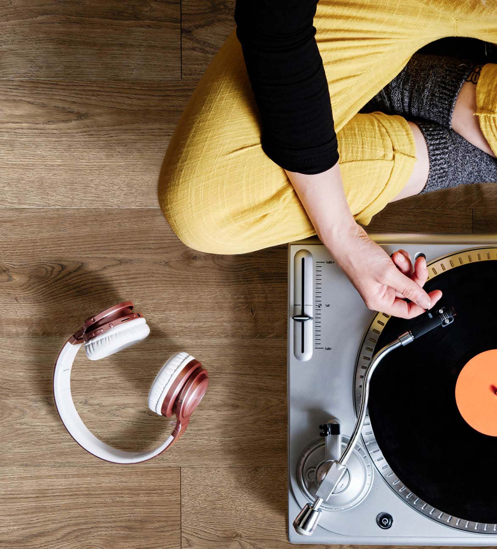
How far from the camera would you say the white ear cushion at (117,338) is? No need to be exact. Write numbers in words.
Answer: eighty-five centimetres
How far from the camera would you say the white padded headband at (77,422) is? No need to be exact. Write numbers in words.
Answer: ninety centimetres
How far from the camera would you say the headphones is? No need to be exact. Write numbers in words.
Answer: eighty-five centimetres
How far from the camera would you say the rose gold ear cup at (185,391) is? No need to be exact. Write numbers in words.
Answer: eighty-five centimetres
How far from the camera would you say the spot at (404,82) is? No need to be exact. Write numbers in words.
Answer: eighty centimetres
